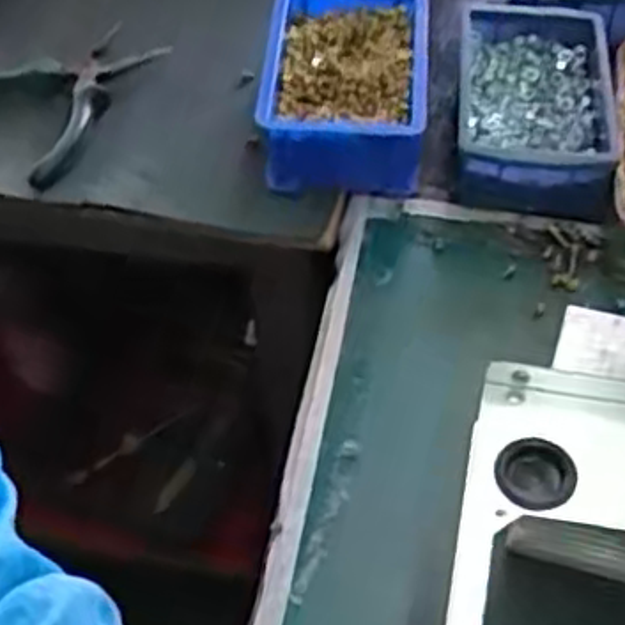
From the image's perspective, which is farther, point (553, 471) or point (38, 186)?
point (38, 186)

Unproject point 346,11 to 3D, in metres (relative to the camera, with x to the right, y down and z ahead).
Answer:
(0.023, -0.199, 0.671)

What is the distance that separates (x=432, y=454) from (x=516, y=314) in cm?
10.0

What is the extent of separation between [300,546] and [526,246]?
0.766 ft

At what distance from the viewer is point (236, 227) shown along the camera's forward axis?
614mm

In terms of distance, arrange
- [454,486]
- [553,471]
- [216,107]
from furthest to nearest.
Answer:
[216,107]
[454,486]
[553,471]

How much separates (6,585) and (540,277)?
0.36 m

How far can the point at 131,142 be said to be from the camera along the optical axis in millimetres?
669

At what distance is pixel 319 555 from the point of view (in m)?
0.47

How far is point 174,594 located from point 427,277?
1.808ft

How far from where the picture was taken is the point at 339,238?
0.61m

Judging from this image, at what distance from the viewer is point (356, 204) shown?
2.029 ft

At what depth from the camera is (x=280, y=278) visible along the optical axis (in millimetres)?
671

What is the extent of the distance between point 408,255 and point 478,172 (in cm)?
6.6

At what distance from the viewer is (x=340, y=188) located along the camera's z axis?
0.62 m

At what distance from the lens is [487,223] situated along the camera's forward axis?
60.9 centimetres

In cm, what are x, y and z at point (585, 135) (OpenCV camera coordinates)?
(17.2, -11.2, 62.2)

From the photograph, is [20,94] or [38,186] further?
[20,94]

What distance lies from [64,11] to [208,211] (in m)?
0.22

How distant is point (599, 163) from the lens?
57.5 centimetres

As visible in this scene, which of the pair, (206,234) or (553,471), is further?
(206,234)

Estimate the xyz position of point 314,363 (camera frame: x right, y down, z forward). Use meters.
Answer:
(0.001, 0.028, 0.556)

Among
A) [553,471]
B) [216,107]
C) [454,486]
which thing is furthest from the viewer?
[216,107]
